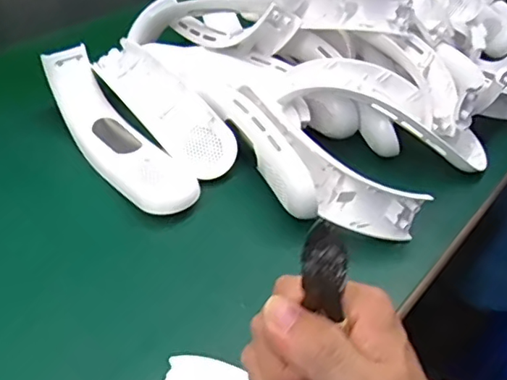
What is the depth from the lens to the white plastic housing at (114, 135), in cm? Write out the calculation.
Opposite edges: (44, 55), (178, 213)
Actual span across the view ≈ 17.8 cm
Span in pixels = √((178 − 44)² + (213 − 55)²) = 207 px
Focal length ≈ 550 px
Distance from the camera = focal length × actual span / span in pixels = 550 × 17.8 / 207 = 47.3 cm
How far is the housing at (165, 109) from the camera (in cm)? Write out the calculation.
Opposite edges: (109, 50), (229, 170)
Actual span across the view ≈ 15.5 cm
Span in pixels = √((229 − 109)² + (170 − 50)²) = 170 px
Distance from the camera = focal length × actual span / span in pixels = 550 × 15.5 / 170 = 50.1 cm
